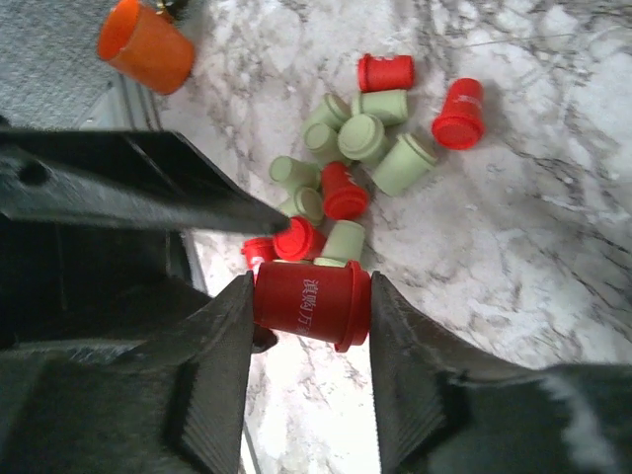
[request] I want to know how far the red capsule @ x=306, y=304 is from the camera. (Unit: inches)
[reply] about 5.3in
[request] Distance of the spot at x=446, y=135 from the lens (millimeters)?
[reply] about 275mm
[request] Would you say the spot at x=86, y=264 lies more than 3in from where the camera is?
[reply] yes
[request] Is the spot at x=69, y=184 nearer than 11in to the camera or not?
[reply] yes
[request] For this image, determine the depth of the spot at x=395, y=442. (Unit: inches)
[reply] about 3.8in
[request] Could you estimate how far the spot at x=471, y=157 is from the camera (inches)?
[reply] about 11.2in
